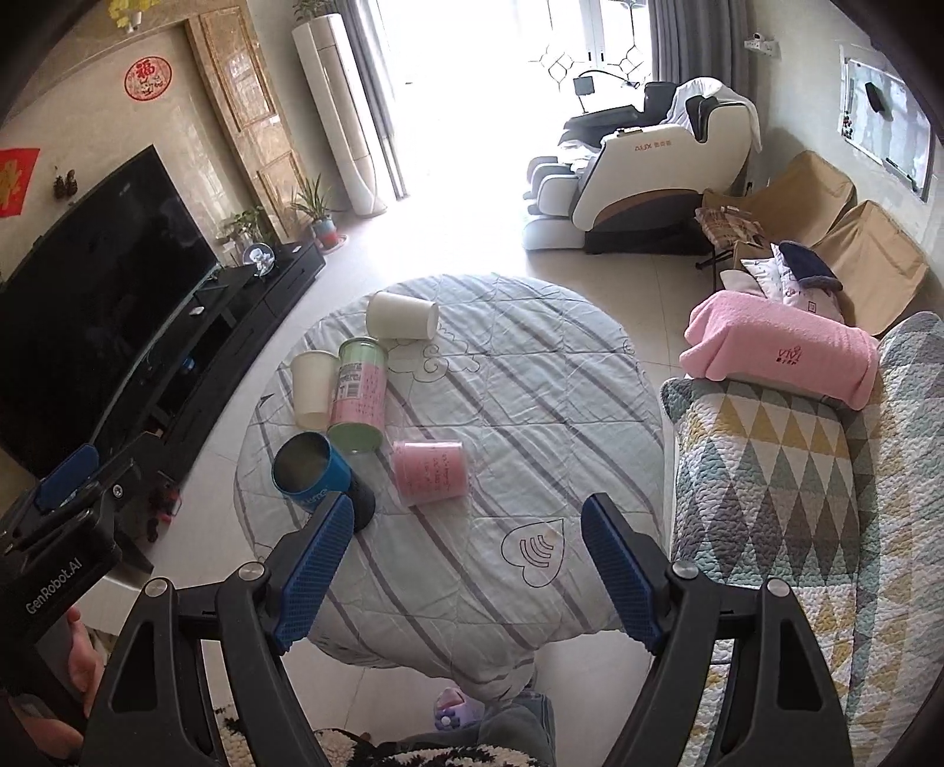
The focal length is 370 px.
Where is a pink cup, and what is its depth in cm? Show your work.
Location: (428, 469)
Endpoints: (394, 474), (466, 464)
Apparent span = √((466 - 394)² + (474 - 464)²) = 73 px
Real span ≈ 6.8 cm
Distance = focal length · real span / apparent span = 370 · 6.8 / 73 = 34.5 cm
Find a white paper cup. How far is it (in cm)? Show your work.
Location: (395, 315)
Endpoints: (401, 338), (403, 295)
Apparent span = √((403 - 401)² + (338 - 295)²) = 43 px
Real span ≈ 6.0 cm
Distance = focal length · real span / apparent span = 370 · 6.0 / 43 = 51.6 cm
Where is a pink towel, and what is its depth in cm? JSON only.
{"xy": [742, 334], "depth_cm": 64.3}
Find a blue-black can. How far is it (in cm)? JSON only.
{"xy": [310, 467], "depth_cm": 31.9}
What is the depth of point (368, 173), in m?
2.25
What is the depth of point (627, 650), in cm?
74.5
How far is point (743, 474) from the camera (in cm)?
62.7
